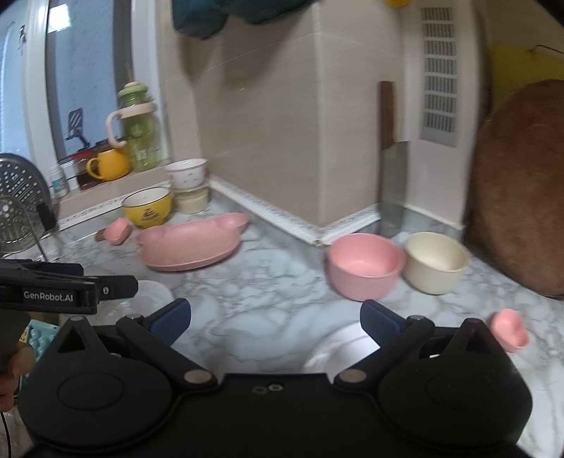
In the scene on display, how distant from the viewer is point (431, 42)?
309 millimetres

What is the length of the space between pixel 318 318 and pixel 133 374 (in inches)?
12.13

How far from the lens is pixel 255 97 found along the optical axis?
0.407 metres

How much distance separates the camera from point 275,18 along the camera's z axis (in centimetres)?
28.7

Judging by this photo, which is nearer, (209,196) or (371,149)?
(371,149)

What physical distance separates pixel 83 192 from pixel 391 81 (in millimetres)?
742

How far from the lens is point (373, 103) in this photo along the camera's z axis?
35.9cm

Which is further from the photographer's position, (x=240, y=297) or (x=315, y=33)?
(x=240, y=297)

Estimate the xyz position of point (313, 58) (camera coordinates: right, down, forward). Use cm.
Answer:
(4.7, -23.3, 27.7)

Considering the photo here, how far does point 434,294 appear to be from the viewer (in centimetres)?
34.9

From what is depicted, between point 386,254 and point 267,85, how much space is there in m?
0.328

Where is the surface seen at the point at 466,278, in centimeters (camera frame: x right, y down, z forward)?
(33.4, 6.8, 37.1)

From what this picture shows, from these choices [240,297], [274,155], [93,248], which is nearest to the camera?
[240,297]

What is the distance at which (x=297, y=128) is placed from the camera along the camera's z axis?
0.354m

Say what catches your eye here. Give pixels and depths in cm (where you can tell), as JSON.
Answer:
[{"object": "metal strainer", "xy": [18, 200]}, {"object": "pink heart dish", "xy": [509, 328]}, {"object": "cleaver", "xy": [393, 183], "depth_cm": 44.5}, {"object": "large white plate", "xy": [341, 349], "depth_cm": 28.2}, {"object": "yellow bowl", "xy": [148, 208], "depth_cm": 54.6}, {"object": "small pink dish", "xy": [117, 230], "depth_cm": 54.3}]

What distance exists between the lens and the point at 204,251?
0.486 meters

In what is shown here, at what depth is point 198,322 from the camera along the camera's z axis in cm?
34.0

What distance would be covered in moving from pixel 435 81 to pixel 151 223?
677mm
